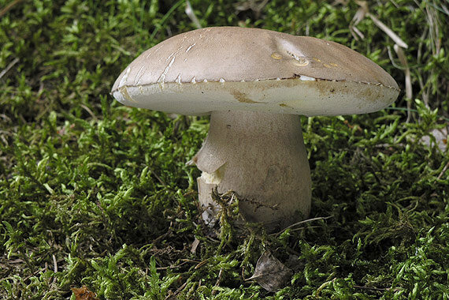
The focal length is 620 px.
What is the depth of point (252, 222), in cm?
31.0
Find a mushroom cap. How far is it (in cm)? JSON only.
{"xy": [254, 74], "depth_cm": 24.7}
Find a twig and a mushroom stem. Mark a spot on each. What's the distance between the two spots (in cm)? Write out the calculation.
Twig: at (302, 223), depth: about 31.7 cm
Mushroom stem: at (256, 166), depth: about 30.7 cm
Offset in the image plane: about 3.8 cm
Depth offset = 31.7 - 30.7 = 1.0 cm
Total distance = sqrt(offset in the image plane^2 + depth offset^2) = sqrt(3.8^2 + 1.0^2) = 3.9 cm
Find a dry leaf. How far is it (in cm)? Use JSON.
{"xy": [271, 272], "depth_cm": 29.4}
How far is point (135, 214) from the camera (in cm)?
33.4
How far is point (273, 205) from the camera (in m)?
0.309
